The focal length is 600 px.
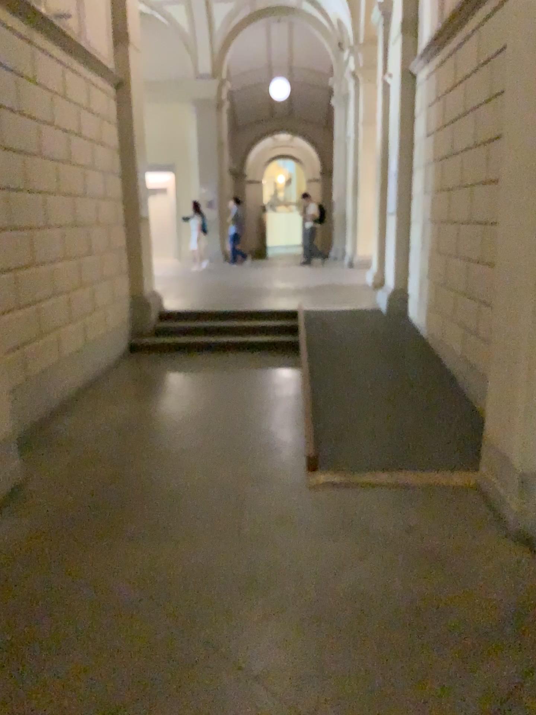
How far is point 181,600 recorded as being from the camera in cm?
245

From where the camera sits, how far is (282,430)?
443 centimetres

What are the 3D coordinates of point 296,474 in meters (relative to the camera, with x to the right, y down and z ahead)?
(0.18, 0.76, 3.68)

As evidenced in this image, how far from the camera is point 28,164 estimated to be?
4473 millimetres

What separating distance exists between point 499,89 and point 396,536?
2.28m

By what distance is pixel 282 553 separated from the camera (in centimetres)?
279

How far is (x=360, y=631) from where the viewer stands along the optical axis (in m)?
2.25

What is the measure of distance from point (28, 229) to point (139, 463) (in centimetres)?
198

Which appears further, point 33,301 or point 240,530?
point 33,301

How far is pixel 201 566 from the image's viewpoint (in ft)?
8.82

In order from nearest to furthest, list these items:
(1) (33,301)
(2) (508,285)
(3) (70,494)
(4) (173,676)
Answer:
1. (4) (173,676)
2. (2) (508,285)
3. (3) (70,494)
4. (1) (33,301)

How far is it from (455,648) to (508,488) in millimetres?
1069

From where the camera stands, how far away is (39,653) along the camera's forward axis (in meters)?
2.17

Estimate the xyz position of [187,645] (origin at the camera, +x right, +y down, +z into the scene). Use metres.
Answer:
(-0.29, 1.07, 2.19)

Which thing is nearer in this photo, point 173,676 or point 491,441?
point 173,676

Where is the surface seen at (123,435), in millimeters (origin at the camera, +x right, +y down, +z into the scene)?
(-1036, 619, 4348)

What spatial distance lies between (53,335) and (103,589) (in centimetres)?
283

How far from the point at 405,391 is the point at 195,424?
5.58ft

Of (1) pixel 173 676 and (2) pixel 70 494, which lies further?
(2) pixel 70 494

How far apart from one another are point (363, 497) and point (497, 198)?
1743 millimetres

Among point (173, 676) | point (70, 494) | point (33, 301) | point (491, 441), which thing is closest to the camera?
point (173, 676)

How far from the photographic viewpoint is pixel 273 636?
2.22 meters

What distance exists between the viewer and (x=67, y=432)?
439cm
